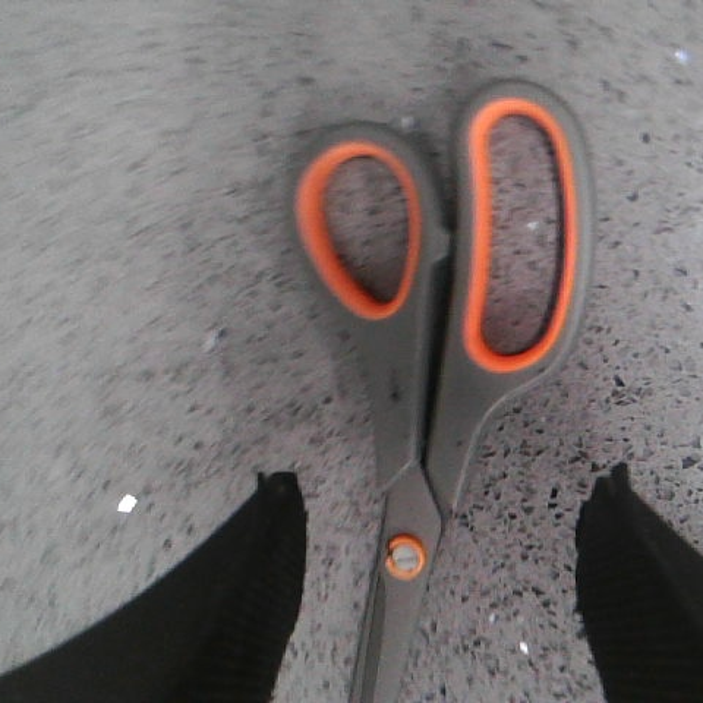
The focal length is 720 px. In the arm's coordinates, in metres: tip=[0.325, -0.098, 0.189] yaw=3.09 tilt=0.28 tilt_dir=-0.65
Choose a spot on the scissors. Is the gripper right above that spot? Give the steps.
Scissors: pixel (437, 377)
Spot straight below the gripper: (500, 408)
Offset right in the picture ≈ -0.017 m
Offset up in the picture ≈ 0.006 m
Picture right, in the arm's axes = (cos(yaw), sin(yaw)) = (cos(3.09), sin(3.09)) = (-0.999, 0.052)
Picture up, in the arm's axes = (-sin(yaw), cos(yaw)) = (-0.052, -0.999)
Move = offset right × picture right + offset up × picture up = -0.017 × (-0.999, 0.052) + 0.006 × (-0.052, -0.999) = (0.017, -0.007) m
Goal = tip + move = (0.325, -0.098) + (0.017, -0.007) = (0.342, -0.105) m
Distance to move = √(0.017² + (-0.007)²) = 0.018 m
Lined up (within 0.02 m)? 0.018 < 0.02, so yes
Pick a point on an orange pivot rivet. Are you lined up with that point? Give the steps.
Orange pivot rivet: pixel (404, 549)
Spot straight below the gripper: (500, 408)
Offset right in the picture ≈ -0.023 m
Offset up in the picture ≈ -0.040 m
Picture right, in the arm's axes = (cos(yaw), sin(yaw)) = (cos(3.09), sin(3.09)) = (-0.999, 0.052)
Picture up, in the arm's axes = (-sin(yaw), cos(yaw)) = (-0.052, -0.999)
Move = offset right × picture right + offset up × picture up = -0.023 × (-0.999, 0.052) + (-0.040) × (-0.052, -0.999) = (0.025, 0.039) m
Goal = tip + move = (0.325, -0.098) + (0.025, 0.039) = (0.350, -0.059) m
Distance to move = √(0.025² + 0.039²) = 0.046 m
Lined up (within 0.02 m)? 0.046 ≥ 0.02, so no
